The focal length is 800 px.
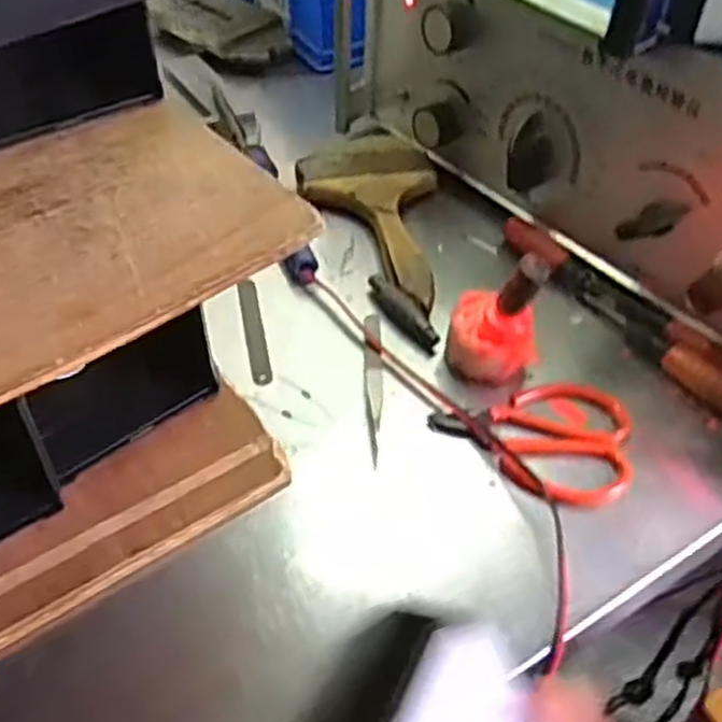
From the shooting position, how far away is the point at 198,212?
333mm

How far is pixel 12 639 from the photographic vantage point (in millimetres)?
354

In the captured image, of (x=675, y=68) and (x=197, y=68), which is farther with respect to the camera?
(x=197, y=68)

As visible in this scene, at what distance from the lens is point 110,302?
0.295 metres

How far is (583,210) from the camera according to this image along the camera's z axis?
53.2 cm

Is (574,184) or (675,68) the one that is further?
(574,184)

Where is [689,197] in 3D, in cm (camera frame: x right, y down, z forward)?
(19.1, -9.5, 46.6)

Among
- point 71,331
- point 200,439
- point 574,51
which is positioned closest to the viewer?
point 71,331

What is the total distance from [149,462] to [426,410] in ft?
0.507

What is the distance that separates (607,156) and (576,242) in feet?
0.224

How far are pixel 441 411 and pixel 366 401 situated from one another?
44mm

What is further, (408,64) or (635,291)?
(408,64)

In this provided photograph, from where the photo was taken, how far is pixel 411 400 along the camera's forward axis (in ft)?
1.517

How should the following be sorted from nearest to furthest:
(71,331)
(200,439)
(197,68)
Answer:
(71,331) < (200,439) < (197,68)

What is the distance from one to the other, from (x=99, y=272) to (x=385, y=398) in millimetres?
199

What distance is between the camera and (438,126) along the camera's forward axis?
0.582m

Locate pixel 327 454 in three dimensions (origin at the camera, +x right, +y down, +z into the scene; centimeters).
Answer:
(-1.8, 5.1, 44.1)

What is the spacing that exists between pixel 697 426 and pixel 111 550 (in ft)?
1.098

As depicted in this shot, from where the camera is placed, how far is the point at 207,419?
1.440ft

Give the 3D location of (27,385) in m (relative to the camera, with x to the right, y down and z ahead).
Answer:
(-0.112, 0.008, 0.273)

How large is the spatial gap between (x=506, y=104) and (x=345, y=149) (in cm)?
13.5

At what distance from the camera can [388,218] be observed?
564mm

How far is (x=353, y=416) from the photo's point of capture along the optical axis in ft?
1.482
